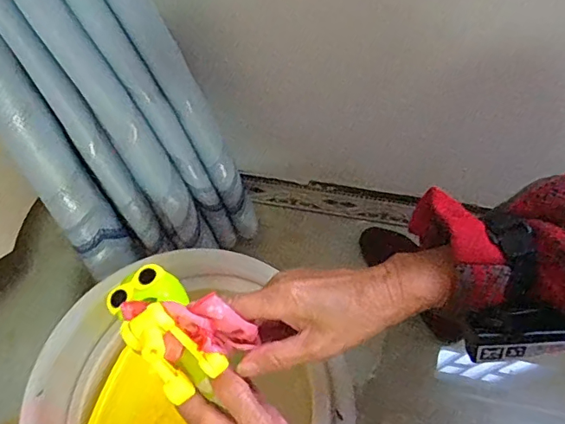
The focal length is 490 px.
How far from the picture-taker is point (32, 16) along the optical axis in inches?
13.76

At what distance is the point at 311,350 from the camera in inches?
12.40

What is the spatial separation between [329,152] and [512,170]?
25.7 centimetres

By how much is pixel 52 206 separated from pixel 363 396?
51.8 centimetres

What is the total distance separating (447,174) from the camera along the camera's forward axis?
724 millimetres

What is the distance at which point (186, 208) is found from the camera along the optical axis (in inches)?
24.90

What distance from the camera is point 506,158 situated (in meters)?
0.666

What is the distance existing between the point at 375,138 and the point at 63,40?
0.428 metres

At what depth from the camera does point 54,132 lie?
1.486 feet

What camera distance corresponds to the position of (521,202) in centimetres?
33.4

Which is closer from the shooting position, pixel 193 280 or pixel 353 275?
pixel 353 275

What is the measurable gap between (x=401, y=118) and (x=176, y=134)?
11.61 inches

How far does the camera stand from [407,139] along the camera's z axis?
2.214ft

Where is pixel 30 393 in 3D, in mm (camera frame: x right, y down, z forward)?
(-250, 180, 482)

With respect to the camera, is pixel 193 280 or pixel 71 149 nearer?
pixel 71 149

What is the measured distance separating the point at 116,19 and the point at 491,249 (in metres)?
0.336

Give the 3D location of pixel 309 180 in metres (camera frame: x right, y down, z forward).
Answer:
(0.044, -0.051, 0.791)

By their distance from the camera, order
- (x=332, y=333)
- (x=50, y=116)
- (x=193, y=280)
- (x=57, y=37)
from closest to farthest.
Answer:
(x=332, y=333) → (x=57, y=37) → (x=50, y=116) → (x=193, y=280)

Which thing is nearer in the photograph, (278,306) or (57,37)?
(278,306)

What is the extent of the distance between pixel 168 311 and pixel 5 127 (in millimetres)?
248

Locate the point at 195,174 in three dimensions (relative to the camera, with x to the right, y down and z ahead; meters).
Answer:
(-0.108, -0.047, 0.601)

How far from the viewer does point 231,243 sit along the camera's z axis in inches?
31.07

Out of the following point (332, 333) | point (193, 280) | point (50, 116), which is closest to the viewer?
point (332, 333)
